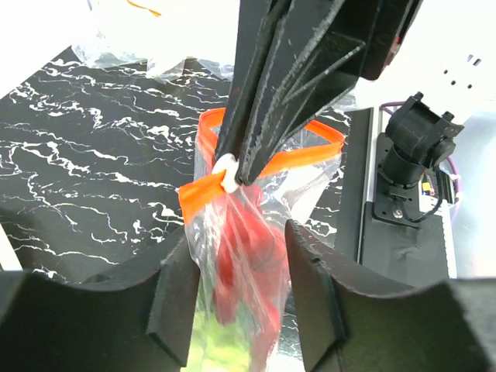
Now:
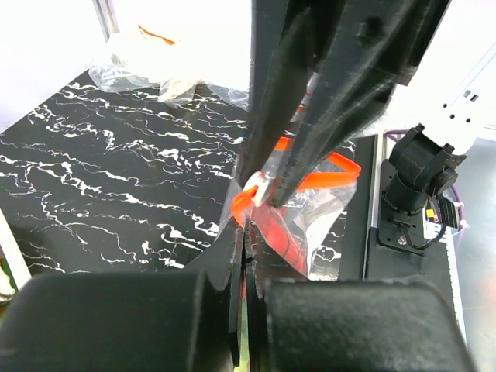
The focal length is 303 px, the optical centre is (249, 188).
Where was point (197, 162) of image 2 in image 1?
[188, 139]
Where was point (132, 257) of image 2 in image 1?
[123, 237]
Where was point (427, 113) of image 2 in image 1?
[427, 81]
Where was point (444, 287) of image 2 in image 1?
[439, 259]
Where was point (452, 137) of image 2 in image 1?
[452, 105]
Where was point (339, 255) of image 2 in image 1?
[335, 230]
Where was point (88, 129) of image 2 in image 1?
[74, 107]
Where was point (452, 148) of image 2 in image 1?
[452, 116]
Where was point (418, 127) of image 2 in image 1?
[416, 95]
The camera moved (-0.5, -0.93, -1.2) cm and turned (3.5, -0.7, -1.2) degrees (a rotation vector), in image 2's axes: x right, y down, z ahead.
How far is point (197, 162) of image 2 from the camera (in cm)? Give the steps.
Same point in image 1: (188, 139)
Lens distortion: small
With the camera's turn undone = (188, 139) rotated by (-3.5, 0.7, 1.2) degrees = (193, 157)
Disparity in y = 157 − 162 = -5 px, too small to triangulate
Depth ≈ 58.0 cm
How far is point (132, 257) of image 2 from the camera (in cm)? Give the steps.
Same point in image 1: (123, 237)
Lens distortion: small
With the camera's turn undone = (123, 237) rotated by (-3.5, 0.7, 1.2) degrees = (125, 253)
Disparity in x = 125 − 132 = -7 px, too small to triangulate
Depth ≈ 44.8 cm
